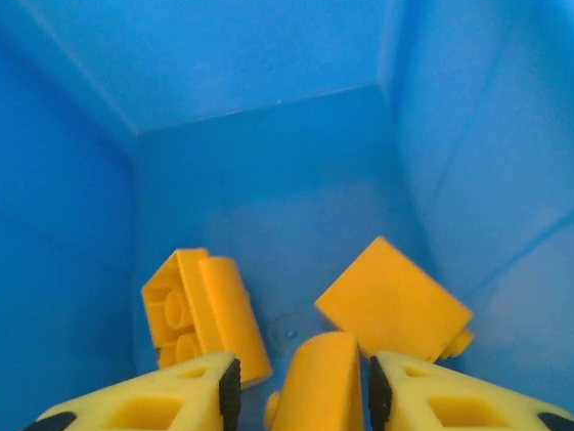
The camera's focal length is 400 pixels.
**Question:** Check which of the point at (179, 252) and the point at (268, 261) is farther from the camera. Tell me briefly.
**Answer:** Probably the point at (268, 261).

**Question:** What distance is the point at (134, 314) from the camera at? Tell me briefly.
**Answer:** Estimated at 6.6 inches.

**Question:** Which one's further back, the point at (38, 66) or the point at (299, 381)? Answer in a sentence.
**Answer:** It would be the point at (38, 66).

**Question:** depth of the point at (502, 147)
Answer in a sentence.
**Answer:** The depth is 3.7 inches.

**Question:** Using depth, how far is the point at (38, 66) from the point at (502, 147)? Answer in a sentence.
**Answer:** It's about 5.8 inches.

